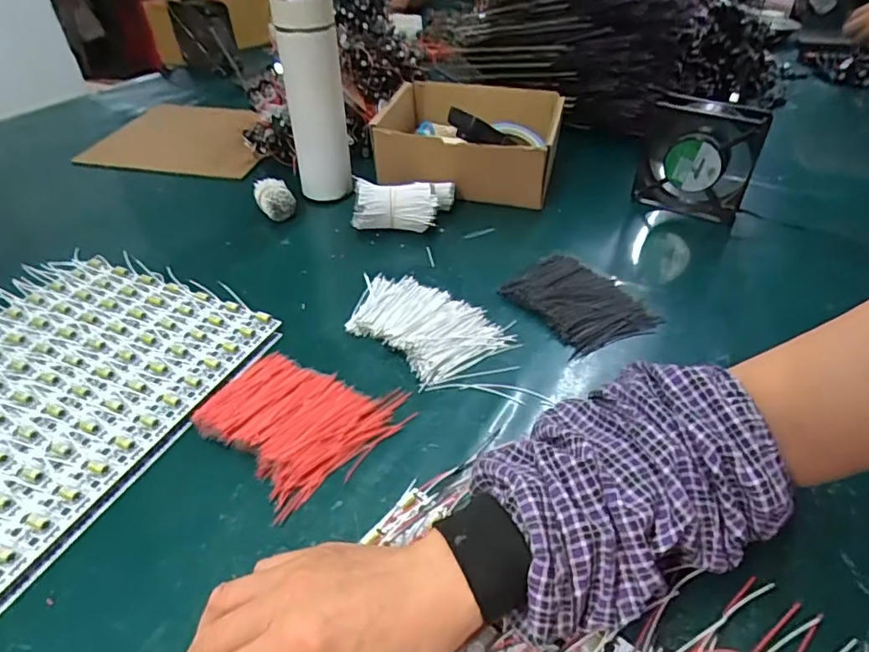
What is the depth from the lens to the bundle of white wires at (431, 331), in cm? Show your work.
Edge pixels: (364, 274), (479, 361)
Actual size across the view ≈ 13.5 cm
Size in the image = √((479 − 364)² + (361 − 274)²) = 144 px
Focal length ≈ 550 px
Depth = focal length × actual size / size in the image = 550 × 13.5 / 144 = 51.6 cm
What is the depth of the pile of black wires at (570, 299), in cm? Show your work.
Edge pixels: (500, 289), (661, 322)
Actual size across the view ≈ 15.9 cm
Size in the image = √((661 − 500)² + (322 − 289)²) = 164 px
Depth = focal length × actual size / size in the image = 550 × 15.9 / 164 = 53.3 cm
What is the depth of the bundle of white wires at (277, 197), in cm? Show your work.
Edge pixels: (274, 178), (274, 222)
Actual size across the view ≈ 5.3 cm
Size in the image = 222 − 178 = 44 px
Depth = focal length × actual size / size in the image = 550 × 5.3 / 44 = 66.2 cm
